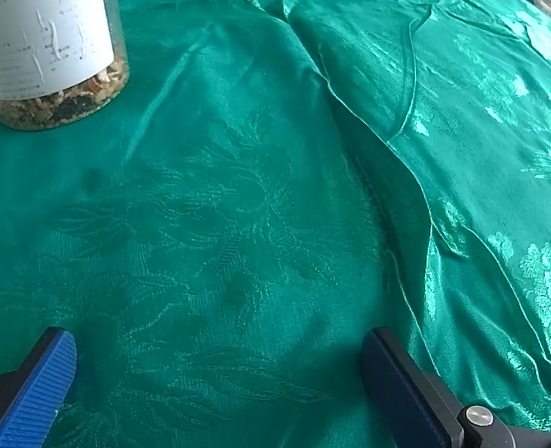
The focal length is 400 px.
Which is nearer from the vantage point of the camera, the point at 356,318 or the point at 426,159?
the point at 356,318

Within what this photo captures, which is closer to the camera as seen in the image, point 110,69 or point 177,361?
point 177,361

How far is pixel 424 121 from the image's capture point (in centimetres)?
19.7

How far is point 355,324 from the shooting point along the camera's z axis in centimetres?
12.4

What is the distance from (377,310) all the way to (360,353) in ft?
0.058

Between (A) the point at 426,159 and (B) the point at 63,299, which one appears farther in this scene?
(A) the point at 426,159

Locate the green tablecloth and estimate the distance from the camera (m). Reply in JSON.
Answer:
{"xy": [283, 185], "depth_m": 0.158}

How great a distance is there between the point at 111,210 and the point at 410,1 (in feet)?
1.094

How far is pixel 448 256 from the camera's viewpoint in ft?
0.474

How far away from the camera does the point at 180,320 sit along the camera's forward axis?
119mm

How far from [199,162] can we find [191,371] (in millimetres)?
87

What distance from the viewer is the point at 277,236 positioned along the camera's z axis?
0.143 m

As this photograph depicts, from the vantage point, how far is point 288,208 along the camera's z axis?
0.494 ft

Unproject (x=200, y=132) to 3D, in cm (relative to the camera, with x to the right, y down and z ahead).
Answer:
(-3.3, -4.1, 17.4)

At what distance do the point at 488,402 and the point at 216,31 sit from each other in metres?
0.246

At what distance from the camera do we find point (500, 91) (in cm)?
23.4

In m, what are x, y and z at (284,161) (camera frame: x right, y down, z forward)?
(0.004, -0.026, 0.167)

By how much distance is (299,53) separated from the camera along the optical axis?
8.68 inches
